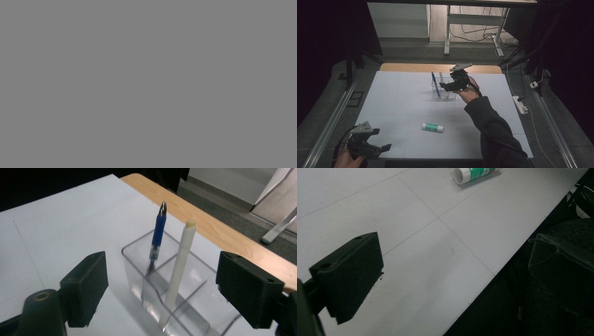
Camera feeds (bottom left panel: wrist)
Could you estimate how far the white pen at (179,269) is from the camera? I need it in inches. -> 6.9
Camera-to-point at (177,275) range? I need it in inches. -> 7.0
The point at (178,243) — depth? I need it in inches. -> 7.1
Tell me how far into the scene the point at (192,175) sits, measured from the camera. I need it in inches. -> 67.4
